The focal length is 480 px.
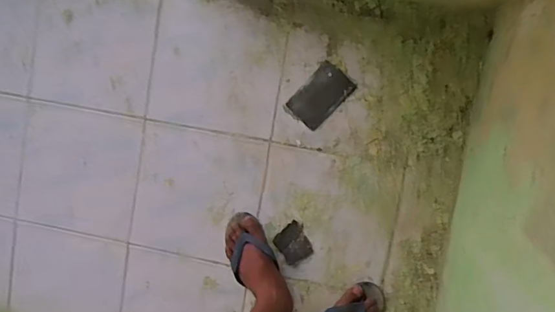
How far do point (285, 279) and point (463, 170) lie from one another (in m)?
0.45

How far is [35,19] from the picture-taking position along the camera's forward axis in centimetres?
104.3

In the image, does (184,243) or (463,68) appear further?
(184,243)

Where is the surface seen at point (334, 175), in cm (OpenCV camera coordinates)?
(12.6, 4.2, 104.9)

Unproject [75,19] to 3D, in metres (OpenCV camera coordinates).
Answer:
(-0.441, -0.299, 1.037)

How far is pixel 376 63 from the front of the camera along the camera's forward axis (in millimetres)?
1006

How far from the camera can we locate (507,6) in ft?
2.84

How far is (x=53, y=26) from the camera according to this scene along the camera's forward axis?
1.04 metres

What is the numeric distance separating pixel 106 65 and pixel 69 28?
4.34 inches

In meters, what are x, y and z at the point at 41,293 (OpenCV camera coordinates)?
(-0.570, 0.331, 1.145)

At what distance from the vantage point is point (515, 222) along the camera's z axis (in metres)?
0.68

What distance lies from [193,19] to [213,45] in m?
0.07

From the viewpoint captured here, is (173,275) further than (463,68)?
Yes

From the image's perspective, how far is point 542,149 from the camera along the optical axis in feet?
2.06

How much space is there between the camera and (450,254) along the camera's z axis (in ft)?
3.28

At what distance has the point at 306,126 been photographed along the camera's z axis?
1040 mm

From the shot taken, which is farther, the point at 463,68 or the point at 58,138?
the point at 58,138

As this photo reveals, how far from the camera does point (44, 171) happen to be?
43.14 inches

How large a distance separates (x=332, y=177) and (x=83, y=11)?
25.66 inches

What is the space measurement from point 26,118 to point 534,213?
102.9 centimetres

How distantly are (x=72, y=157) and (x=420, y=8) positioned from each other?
2.704 feet
